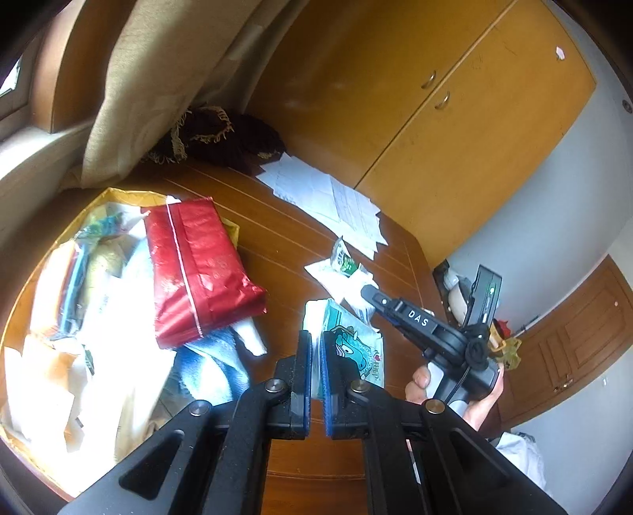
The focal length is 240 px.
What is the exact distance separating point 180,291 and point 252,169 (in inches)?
15.65

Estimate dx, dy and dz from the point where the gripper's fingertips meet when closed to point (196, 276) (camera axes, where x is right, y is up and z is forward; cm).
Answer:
(-8.2, 3.2, 2.9)

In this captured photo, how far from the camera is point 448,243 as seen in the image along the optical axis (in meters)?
0.761

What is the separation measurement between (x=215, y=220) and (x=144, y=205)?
0.393 feet

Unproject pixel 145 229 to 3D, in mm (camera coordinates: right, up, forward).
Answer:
(-165, 43, 197)

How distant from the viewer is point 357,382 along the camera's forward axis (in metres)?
0.078

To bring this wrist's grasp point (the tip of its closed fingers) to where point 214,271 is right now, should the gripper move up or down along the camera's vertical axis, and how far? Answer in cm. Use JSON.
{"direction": "up", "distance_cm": 3.5}

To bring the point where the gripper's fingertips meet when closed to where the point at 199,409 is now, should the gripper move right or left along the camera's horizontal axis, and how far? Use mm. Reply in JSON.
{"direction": "left", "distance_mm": 35}

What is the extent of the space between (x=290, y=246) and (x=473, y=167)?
61.1 cm

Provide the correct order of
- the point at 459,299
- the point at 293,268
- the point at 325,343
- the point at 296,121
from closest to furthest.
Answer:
the point at 325,343, the point at 293,268, the point at 296,121, the point at 459,299

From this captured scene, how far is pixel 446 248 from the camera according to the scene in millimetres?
778

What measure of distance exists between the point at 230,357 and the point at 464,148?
742mm

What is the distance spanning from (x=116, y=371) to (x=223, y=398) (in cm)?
7.6

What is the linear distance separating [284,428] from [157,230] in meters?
0.193

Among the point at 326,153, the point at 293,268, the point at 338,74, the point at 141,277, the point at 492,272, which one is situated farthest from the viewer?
the point at 326,153

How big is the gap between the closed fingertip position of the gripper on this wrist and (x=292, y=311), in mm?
170

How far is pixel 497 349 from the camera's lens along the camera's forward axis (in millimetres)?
1130

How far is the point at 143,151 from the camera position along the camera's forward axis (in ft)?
0.806

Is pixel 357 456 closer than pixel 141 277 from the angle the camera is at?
No

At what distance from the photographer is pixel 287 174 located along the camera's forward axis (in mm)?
531

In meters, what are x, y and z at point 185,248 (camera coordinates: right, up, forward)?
(-0.101, 0.019, 0.175)

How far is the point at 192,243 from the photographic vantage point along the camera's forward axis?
0.181 m

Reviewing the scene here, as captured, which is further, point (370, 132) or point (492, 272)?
point (370, 132)

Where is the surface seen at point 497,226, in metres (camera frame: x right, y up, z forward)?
(1.251, 0.312, 1.264)

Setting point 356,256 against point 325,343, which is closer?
point 325,343

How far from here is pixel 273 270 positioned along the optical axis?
1.063ft

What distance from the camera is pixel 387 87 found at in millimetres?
466
